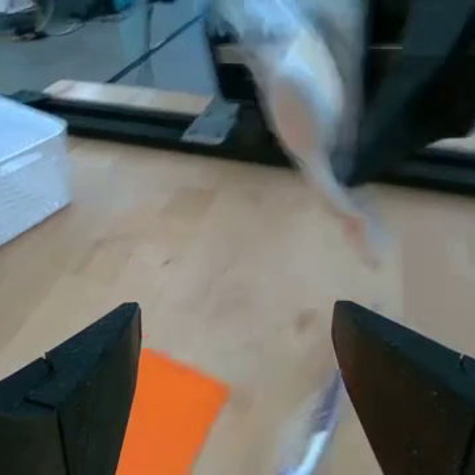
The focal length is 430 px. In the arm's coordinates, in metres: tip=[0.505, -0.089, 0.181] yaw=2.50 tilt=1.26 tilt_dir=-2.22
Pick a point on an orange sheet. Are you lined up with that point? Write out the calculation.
Orange sheet: pixel (181, 397)
Going straight down, the gripper lands: below the picture
Error right in the picture ≈ -0.017 m
Error up in the picture ≈ 0.086 m
Picture right, in the arm's axes = (cos(yaw), sin(yaw)) = (cos(2.50), sin(2.50)) = (-0.801, 0.598)
Picture up, in the arm's axes = (-sin(yaw), cos(yaw)) = (-0.598, -0.801)
Move = error right × picture right + error up × picture up = -0.017 × (-0.801, 0.598) + 0.086 × (-0.598, -0.801) = (-0.038, -0.079) m
New position = tip + move = (0.505, -0.089) + (-0.038, -0.079) = (0.467, -0.168) m
Length of the move = √((-0.038)² + (-0.079)²) = 0.088 m
Lined up (within 0.02 m)? 0.088 ≥ 0.02, so no
